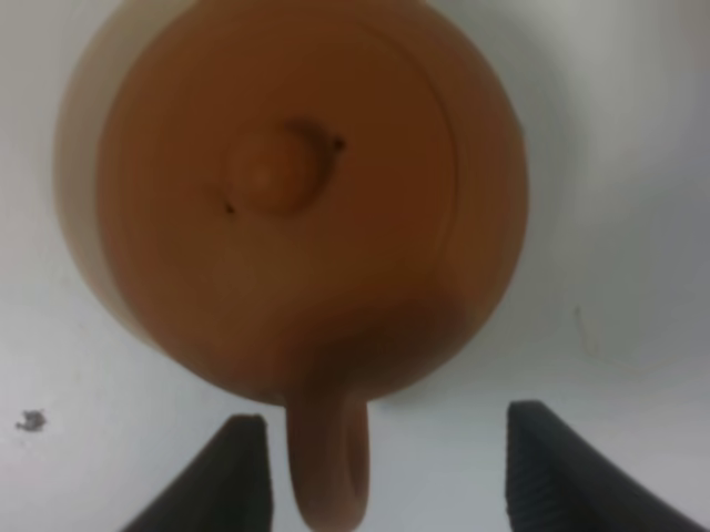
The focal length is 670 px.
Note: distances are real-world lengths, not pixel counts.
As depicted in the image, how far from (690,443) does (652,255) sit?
57mm

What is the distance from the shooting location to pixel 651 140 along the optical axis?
19.2cm

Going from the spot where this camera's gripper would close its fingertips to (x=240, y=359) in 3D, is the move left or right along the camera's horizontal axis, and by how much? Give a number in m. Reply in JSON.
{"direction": "left", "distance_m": 0.025}

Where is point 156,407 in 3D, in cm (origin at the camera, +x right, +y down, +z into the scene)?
(-5.6, 3.9, 19.1)

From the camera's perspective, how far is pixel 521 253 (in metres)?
0.193

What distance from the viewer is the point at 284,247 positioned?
0.125 meters

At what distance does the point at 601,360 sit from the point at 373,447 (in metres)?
0.071

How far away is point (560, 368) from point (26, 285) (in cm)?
15.2

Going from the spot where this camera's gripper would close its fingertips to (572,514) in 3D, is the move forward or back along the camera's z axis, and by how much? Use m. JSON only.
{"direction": "back", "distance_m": 0.032}

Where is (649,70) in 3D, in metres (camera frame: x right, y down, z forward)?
(0.081, -0.055, 0.190)

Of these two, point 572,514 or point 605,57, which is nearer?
point 572,514

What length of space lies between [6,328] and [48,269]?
0.020m

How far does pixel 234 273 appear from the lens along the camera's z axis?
0.127 meters

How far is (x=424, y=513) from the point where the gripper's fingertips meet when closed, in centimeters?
9.1

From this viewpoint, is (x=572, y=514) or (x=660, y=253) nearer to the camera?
(x=572, y=514)

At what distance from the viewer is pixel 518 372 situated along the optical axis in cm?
19.6

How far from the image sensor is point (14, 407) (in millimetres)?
190

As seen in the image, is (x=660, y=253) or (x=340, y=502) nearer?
(x=340, y=502)

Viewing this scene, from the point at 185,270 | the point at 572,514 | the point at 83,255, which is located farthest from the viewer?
the point at 83,255

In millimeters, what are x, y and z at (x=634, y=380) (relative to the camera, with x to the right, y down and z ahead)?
(80, 33, 198)

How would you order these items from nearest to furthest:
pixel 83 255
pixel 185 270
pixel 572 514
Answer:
pixel 572 514 < pixel 185 270 < pixel 83 255

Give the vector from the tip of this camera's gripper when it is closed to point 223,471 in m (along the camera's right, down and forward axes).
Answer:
(-0.021, -0.001, -0.025)

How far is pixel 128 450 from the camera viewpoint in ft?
0.631

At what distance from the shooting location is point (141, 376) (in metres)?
0.190

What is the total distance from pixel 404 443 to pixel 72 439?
0.307ft

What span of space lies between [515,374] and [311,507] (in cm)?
8.6

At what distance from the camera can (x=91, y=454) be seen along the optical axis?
0.192 m
